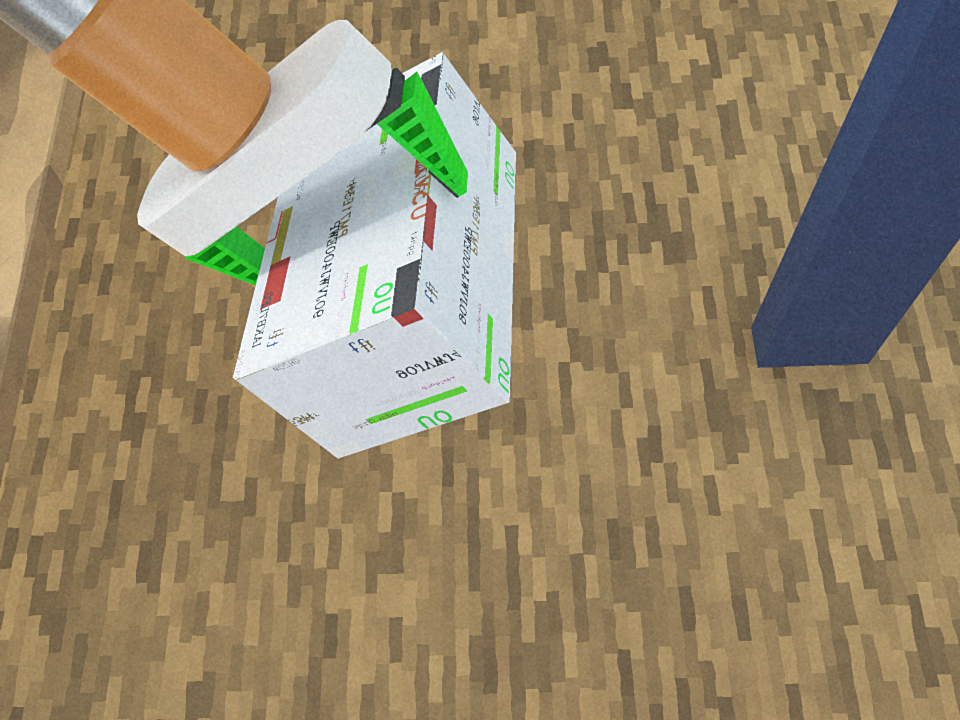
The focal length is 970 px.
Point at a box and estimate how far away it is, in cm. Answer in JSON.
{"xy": [388, 285], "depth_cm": 36.7}
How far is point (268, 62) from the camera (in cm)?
203.2
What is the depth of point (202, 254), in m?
0.442
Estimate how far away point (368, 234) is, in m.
0.395
